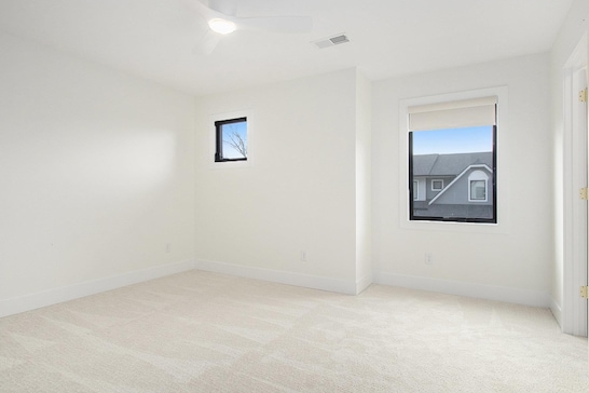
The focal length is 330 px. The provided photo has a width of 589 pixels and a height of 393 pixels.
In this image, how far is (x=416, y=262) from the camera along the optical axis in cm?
414

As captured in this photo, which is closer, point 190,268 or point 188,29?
point 188,29

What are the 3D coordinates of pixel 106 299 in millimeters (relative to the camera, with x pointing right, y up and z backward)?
(-2058, -1122, -3587)

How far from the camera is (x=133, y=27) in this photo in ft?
9.48

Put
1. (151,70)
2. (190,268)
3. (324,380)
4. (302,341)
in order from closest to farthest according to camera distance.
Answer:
(324,380) < (302,341) < (151,70) < (190,268)

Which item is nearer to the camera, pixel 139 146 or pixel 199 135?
pixel 139 146

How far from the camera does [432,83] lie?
4.03 meters

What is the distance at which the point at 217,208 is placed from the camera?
496 cm

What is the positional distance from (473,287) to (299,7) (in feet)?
11.2

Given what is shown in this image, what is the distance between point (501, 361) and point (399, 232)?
6.53 feet

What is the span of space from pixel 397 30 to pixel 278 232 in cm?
270

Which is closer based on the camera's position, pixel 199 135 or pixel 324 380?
pixel 324 380

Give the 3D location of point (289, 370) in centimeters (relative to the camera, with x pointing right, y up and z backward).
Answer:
(-3, -115, -221)

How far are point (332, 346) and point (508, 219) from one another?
2472 mm

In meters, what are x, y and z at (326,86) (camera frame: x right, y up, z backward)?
(0.39, 1.34, -4.04)

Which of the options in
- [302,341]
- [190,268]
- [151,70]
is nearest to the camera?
[302,341]

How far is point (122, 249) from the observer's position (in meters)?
4.12

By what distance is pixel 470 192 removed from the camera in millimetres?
4003

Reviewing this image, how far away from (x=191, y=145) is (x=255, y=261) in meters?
2.07

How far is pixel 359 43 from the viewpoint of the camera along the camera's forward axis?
10.7ft

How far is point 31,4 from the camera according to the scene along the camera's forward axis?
253 cm

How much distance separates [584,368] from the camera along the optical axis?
2270mm

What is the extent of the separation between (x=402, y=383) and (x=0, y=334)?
123 inches
